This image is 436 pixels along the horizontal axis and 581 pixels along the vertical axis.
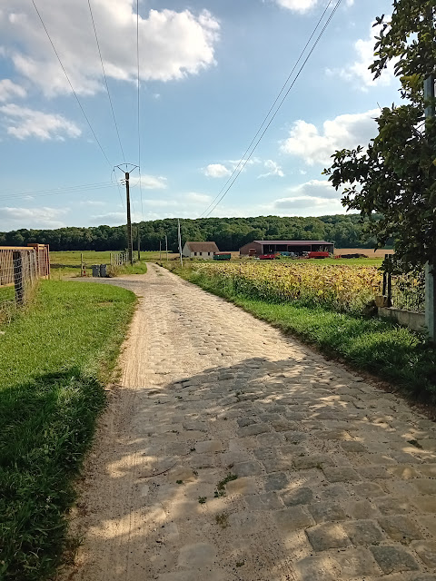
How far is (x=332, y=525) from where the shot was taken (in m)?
2.68

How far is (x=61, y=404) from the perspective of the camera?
4465mm

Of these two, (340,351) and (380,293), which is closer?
(340,351)

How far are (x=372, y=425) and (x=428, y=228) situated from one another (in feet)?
8.70

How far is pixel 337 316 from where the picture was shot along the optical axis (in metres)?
9.90

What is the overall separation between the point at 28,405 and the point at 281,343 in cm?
520

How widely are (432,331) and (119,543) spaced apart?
5798 millimetres

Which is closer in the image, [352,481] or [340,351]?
[352,481]

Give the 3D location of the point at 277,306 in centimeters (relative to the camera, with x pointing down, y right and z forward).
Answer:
(51, 190, 1296)

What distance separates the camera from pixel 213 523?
9.07 ft

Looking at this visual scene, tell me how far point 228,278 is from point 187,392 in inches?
635

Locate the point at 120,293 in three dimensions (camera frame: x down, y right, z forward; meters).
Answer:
(0.13, -4.06, 16.86)

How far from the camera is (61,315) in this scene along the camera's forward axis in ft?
34.3

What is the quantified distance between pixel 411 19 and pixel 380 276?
9663 mm

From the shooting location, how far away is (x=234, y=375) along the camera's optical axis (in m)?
6.13

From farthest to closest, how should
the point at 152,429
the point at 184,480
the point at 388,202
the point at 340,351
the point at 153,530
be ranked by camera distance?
the point at 340,351
the point at 388,202
the point at 152,429
the point at 184,480
the point at 153,530

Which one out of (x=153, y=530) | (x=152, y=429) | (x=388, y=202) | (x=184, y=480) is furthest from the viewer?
(x=388, y=202)

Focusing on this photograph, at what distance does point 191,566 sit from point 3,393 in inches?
132

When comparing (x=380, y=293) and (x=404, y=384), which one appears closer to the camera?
(x=404, y=384)

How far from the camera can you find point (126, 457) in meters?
3.73

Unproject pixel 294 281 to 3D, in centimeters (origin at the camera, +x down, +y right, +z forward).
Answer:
(-31, 277, 1463)

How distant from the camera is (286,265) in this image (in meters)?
28.7

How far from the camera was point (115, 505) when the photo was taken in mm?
3018
